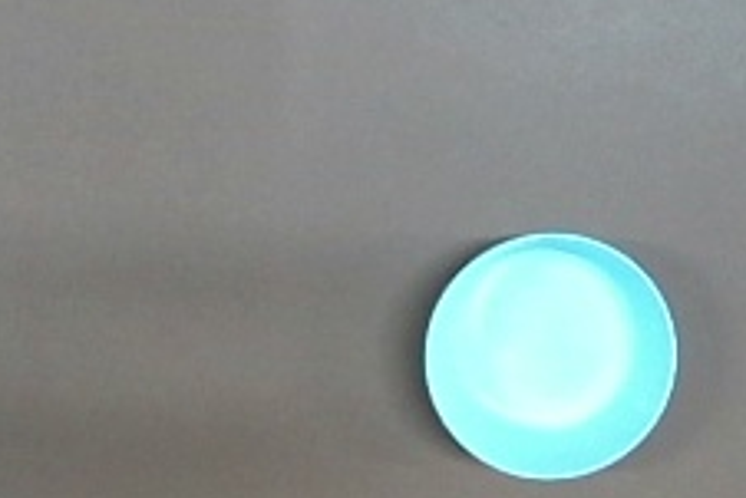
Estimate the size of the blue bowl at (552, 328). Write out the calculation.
True span ~ 12.1 cm
Edge pixels: (427, 357), (675, 357)
Apparent span = 675 - 427 = 248 px
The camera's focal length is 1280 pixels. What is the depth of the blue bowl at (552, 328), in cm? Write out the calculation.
Depth = focal length * true span / apparent span = 1280 * 12.1 / 248 = 62.5 cm
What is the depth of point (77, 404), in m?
0.658
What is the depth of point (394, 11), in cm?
63.1
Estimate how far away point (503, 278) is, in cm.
63.0
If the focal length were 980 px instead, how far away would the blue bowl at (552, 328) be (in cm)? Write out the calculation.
Depth = focal length * true span / apparent span = 980 * 12.1 / 248 = 47.8 cm
